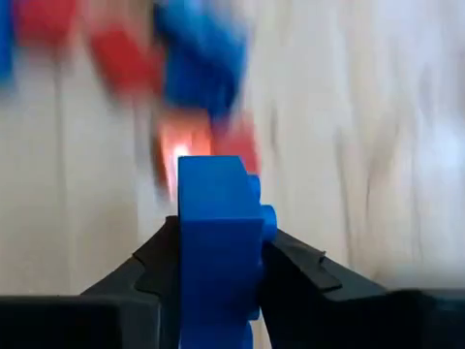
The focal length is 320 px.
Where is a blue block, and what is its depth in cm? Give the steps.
Location: (226, 221)
Opposite edges: (181, 252), (260, 251)
Size in the image = √((260 − 181)² + (252 − 251)²) = 79 px
True size ≈ 2.0 cm
Depth = focal length × true size / size in the image = 320 × 2.0 / 79 = 8.1 cm
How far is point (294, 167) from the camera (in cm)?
23.3
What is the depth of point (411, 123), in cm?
26.6
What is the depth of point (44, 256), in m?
0.184
